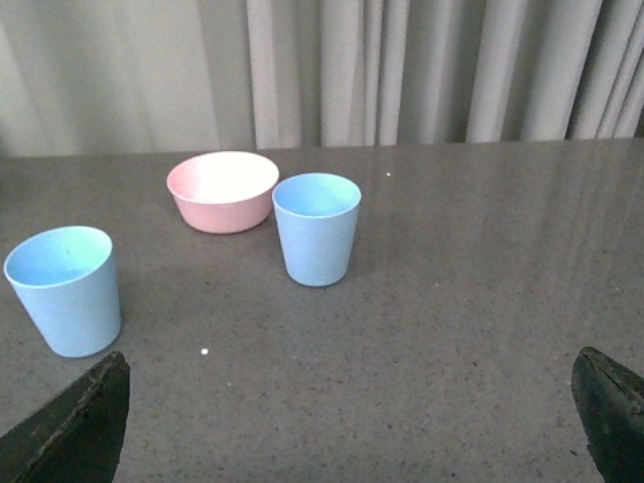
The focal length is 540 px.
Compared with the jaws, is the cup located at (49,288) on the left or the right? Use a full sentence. Relative to my fingers, the cup located at (49,288) is on my left.
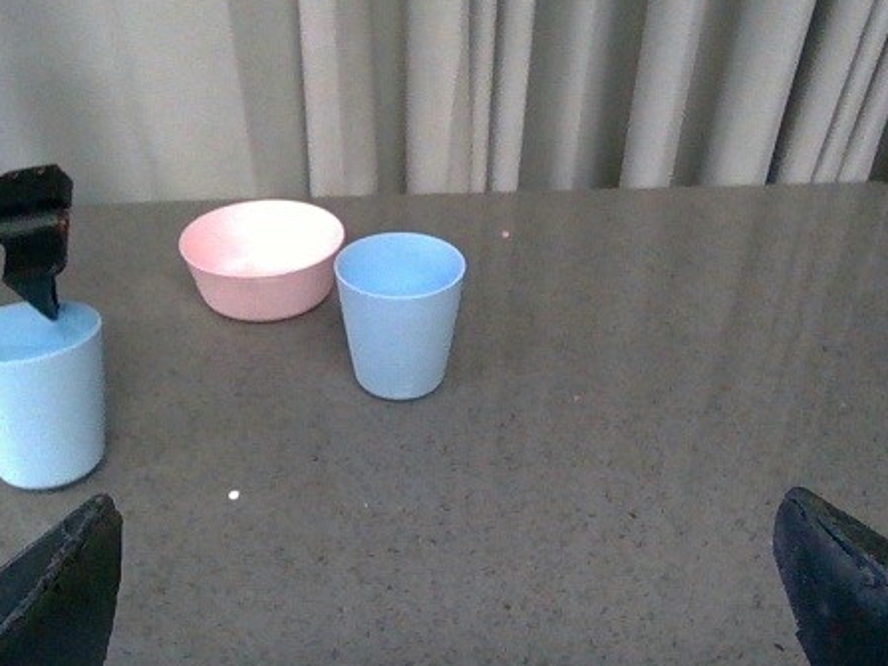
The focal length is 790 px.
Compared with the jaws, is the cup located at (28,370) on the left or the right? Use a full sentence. Relative to my fingers, the cup located at (28,370) is on my left.
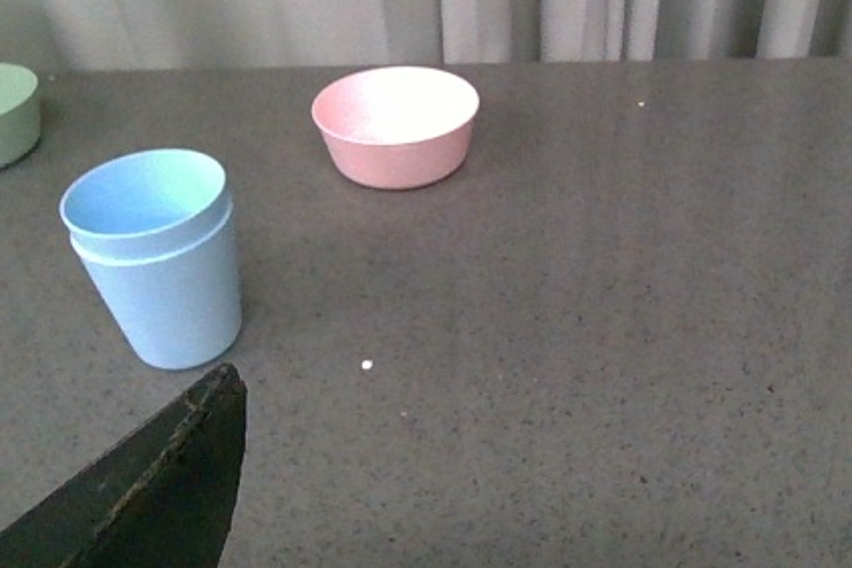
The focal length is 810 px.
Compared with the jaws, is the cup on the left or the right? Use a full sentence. Relative to my fingers, the cup is on my left.
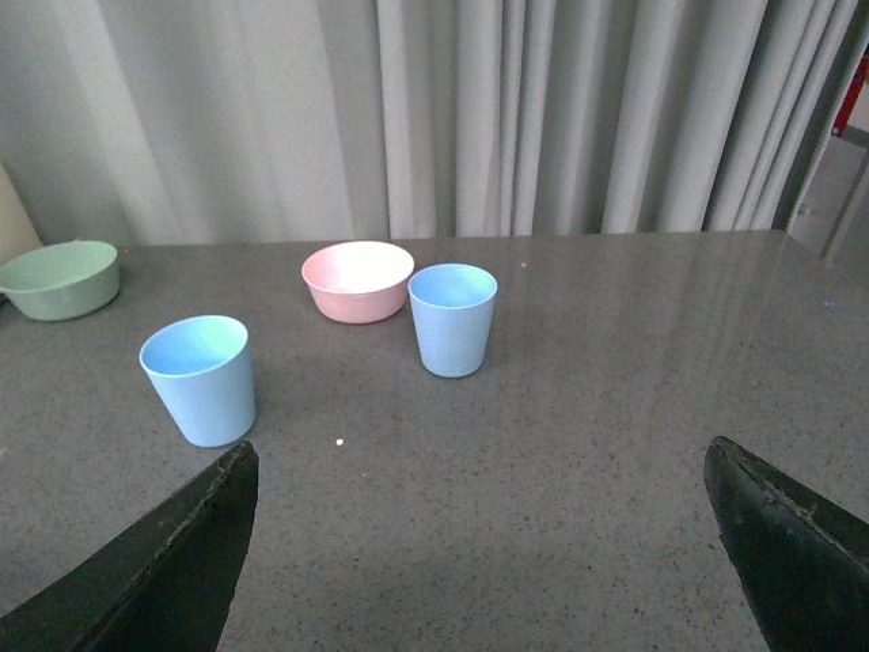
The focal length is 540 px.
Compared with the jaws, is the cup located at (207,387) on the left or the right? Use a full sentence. Relative to my fingers, the cup located at (207,387) is on my left.
